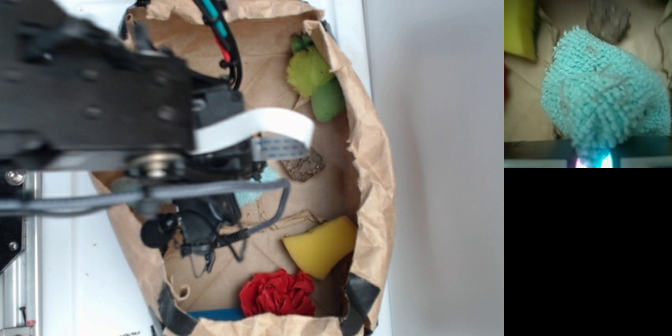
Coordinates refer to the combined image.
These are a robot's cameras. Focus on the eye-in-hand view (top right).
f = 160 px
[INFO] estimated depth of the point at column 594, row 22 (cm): 12.3
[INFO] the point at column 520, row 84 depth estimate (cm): 13.9
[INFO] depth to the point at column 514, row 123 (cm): 13.4
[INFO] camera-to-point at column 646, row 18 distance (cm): 14.1
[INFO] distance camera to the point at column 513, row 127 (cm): 13.4
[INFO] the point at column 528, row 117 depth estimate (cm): 13.4
